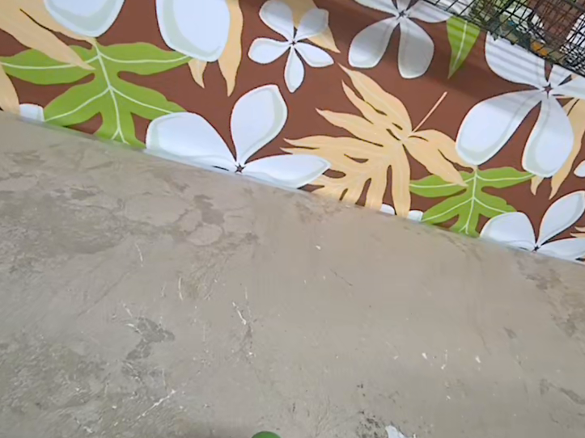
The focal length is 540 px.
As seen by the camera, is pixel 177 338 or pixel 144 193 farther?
pixel 144 193

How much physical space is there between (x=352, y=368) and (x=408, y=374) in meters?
0.06

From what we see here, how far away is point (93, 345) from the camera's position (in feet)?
1.41

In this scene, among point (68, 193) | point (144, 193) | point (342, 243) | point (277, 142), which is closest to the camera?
point (68, 193)

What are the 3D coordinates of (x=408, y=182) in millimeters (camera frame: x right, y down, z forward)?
(167, -48, 756)

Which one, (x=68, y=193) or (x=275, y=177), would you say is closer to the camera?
(x=68, y=193)

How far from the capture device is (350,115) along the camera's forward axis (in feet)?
2.26

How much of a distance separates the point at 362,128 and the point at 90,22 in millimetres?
325

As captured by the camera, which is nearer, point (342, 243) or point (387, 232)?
point (342, 243)

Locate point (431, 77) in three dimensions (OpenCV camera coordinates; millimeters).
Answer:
(177, -164, 669)

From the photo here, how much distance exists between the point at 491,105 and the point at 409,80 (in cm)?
12.4

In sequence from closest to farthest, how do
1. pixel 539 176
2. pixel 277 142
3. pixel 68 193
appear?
pixel 68 193
pixel 277 142
pixel 539 176

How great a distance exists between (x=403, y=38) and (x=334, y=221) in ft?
0.72

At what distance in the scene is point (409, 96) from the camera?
0.68m

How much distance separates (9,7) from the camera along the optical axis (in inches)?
22.97

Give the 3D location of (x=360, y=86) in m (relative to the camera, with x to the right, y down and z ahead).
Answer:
(0.087, -0.151, 0.668)

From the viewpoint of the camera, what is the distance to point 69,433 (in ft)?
1.22

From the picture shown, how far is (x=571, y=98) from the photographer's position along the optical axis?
704 millimetres

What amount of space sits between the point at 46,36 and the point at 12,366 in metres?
0.35

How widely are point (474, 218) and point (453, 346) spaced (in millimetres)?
287

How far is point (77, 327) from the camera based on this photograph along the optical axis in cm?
43.6

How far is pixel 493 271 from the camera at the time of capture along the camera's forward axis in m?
0.72

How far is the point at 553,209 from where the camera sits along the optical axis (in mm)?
817
